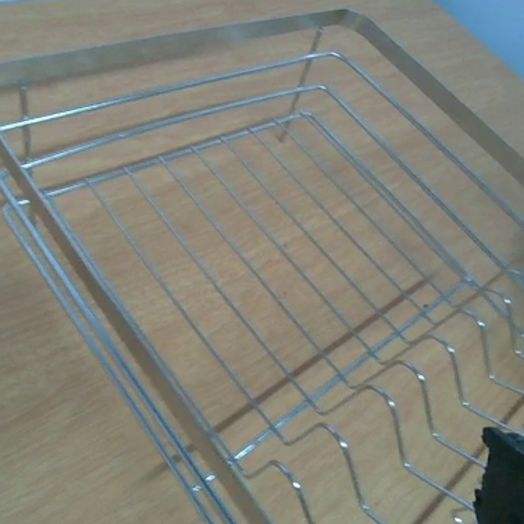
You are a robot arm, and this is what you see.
[INFO] distance from fingertips to the dish rack at (293, 263): 31 cm
